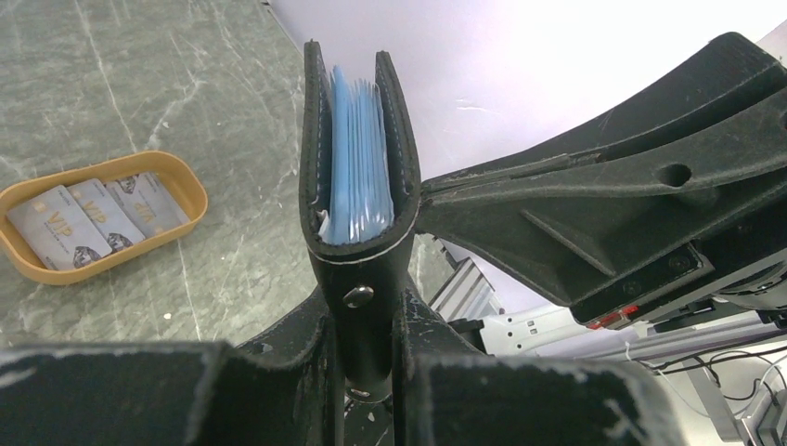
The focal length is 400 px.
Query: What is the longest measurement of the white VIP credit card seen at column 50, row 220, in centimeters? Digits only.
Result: 8.3
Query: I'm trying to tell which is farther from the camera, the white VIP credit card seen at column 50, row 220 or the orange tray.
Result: orange tray
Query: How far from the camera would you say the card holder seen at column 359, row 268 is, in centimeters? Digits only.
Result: 7.8
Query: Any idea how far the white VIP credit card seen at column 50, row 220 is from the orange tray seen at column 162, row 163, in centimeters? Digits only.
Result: 13.3
